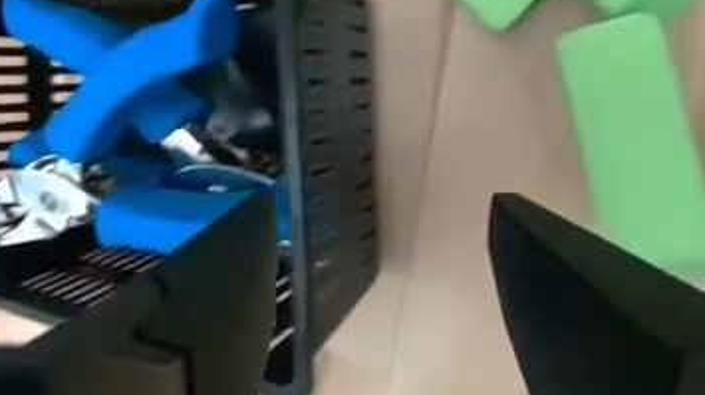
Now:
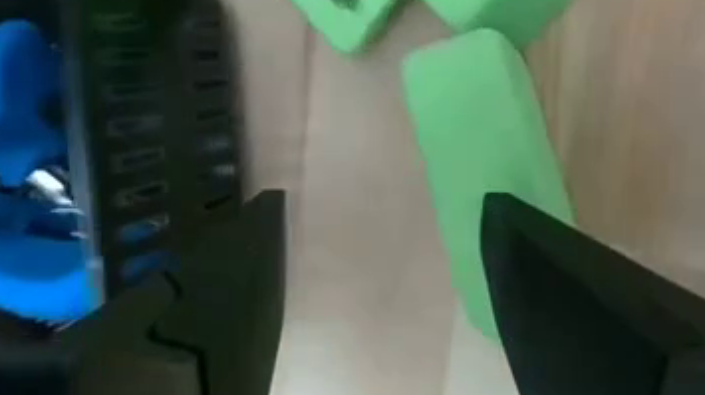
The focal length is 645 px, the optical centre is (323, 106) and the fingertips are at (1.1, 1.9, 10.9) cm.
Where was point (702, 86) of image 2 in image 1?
out of view
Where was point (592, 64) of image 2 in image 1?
out of view
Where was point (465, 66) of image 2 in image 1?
[623, 45]
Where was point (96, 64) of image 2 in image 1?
[299, 29]
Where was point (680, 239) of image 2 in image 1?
out of view
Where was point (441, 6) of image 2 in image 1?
out of view
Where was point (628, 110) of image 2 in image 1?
out of view
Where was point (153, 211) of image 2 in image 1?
[319, 159]
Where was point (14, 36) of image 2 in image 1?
[213, 1]
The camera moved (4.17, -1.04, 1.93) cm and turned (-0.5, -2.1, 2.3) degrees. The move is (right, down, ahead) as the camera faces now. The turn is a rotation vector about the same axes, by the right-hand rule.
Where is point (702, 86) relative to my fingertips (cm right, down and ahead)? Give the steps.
In image 1: out of view, so can't triangulate
Estimated depth ≈ 10.0 cm
Right of the camera = (x - centre x) · depth / focal length = (702 - 323) · 10.0 / 645 = 5.9 cm
Down from the camera = (y - centre y) · depth / focal length = (86 - 106) · 10.0 / 645 = -0.3 cm
From the fingertips = (right, down, depth) - fingertips = (5.9, -0.3, 10.0) - (1.1, 1.9, 10.9) = (4.8, -2.2, -0.9) cm
Between the fingers? no
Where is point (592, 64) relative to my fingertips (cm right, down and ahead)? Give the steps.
In image 1: out of view, so can't triangulate
Estimated depth ≈ 11.0 cm
Right of the camera = (x - centre x) · depth / focal length = (592 - 323) · 11.0 / 645 = 4.6 cm
Down from the camera = (y - centre y) · depth / focal length = (64 - 106) · 11.0 / 645 = -0.7 cm
From the fingertips = (right, down, depth) - fingertips = (4.6, -0.7, 11.0) - (1.1, 1.9, 10.9) = (3.5, -2.6, 0.1) cm
Between the fingers? no
